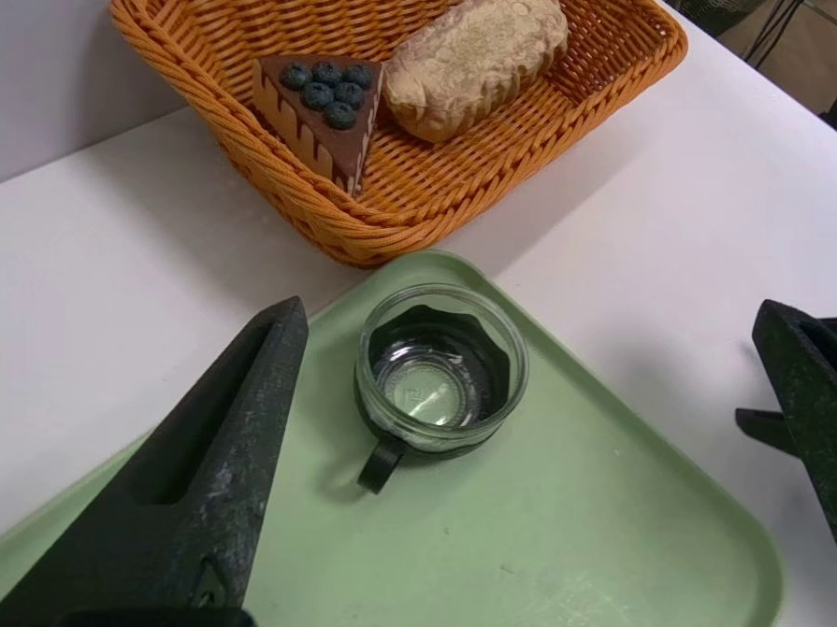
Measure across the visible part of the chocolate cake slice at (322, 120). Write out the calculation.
Actual size ≈ 6.6 cm
Edges: (257, 109), (373, 130)
Size in pixels = √((373 - 257)² + (130 - 109)²) = 118 px
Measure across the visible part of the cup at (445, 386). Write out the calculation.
Actual size ≈ 7.7 cm
Edges: (355, 390), (525, 384)
Size in pixels = √((525 - 355)² + (390 - 384)²) = 170 px
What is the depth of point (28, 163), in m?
0.311
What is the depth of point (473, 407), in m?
0.305
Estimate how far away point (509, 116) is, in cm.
42.3
